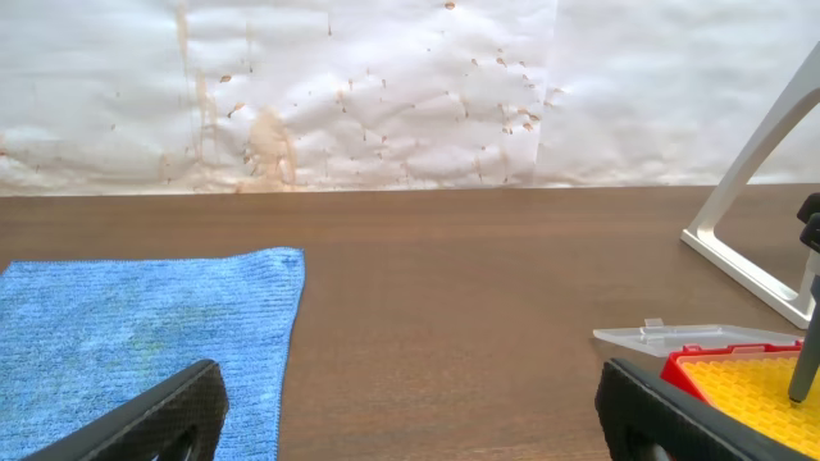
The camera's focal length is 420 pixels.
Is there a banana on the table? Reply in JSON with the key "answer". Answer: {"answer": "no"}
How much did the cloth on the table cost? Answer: Can't tell from the photo.
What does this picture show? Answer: A brown wooden surface with a blue cloth on the left, a red and yellow container with a clear lid on the right, a white stand behind it, and a stained white sheet in the background.
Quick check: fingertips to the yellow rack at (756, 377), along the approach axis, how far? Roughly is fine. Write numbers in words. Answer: Thirteen centimetres
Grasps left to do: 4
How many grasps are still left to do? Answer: There are 4 grasps left to do.
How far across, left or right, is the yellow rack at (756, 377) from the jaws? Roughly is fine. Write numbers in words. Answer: Right twenty-one centimetres
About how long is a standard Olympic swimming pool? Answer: An Olympic swimming pool is 50 metres long.
